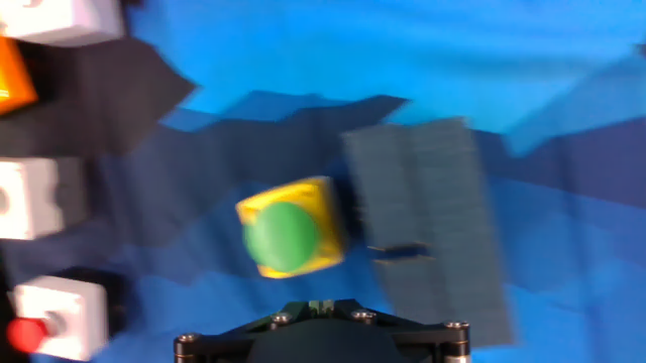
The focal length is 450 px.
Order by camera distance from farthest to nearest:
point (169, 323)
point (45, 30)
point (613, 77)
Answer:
point (169, 323) → point (45, 30) → point (613, 77)

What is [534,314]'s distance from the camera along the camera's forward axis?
1.387ft

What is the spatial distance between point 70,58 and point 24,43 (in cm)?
6.0

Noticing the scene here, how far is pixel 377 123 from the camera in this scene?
0.427 metres

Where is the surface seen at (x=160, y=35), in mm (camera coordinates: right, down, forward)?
(-167, -153, 459)

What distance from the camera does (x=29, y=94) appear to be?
495 millimetres

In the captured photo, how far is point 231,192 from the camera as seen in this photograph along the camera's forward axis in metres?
0.470

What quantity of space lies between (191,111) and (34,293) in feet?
0.814

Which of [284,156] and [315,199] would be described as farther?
[284,156]

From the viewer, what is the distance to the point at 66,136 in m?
0.503

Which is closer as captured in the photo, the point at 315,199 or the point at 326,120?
the point at 315,199

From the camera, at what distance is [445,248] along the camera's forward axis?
28.7cm

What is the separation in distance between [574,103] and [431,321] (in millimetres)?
234

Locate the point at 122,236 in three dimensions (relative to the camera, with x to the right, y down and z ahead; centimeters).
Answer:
(-22.7, 5.4, 50.8)

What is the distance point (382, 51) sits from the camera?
0.416m

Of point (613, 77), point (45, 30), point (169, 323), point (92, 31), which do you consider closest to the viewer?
point (613, 77)

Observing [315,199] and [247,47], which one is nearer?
[315,199]

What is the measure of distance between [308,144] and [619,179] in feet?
0.905

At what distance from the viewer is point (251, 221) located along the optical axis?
37.4cm

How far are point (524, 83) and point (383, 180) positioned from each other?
19.6 centimetres

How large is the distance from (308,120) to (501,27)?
0.618 ft

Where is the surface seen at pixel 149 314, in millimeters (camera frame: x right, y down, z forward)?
(-199, 142, 516)

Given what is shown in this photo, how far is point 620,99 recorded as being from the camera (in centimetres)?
38.1
